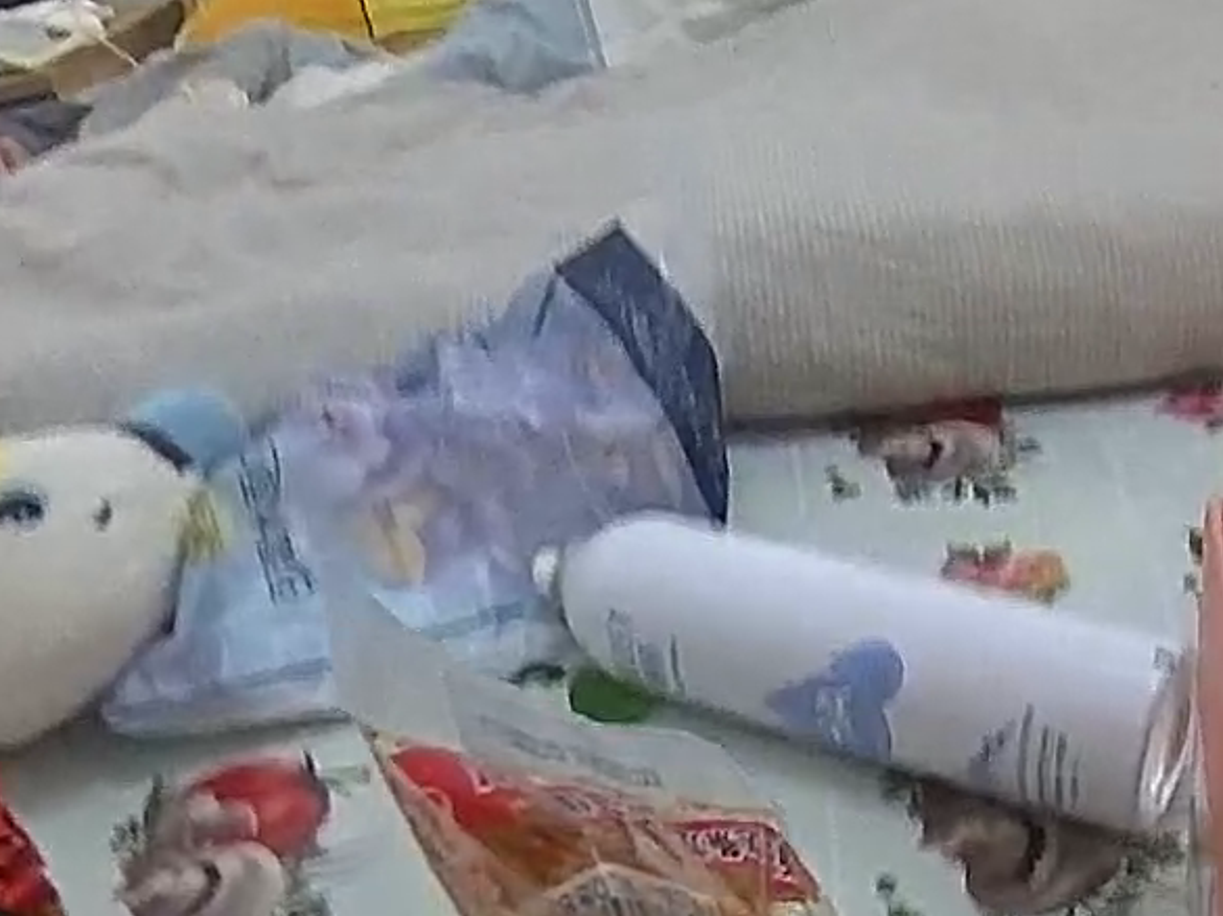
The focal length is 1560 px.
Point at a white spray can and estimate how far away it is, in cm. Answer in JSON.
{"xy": [1010, 701], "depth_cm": 43.2}
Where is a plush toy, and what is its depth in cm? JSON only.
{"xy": [13, 569], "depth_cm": 50.8}
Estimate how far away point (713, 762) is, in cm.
50.3
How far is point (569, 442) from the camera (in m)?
0.548
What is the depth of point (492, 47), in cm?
104.0
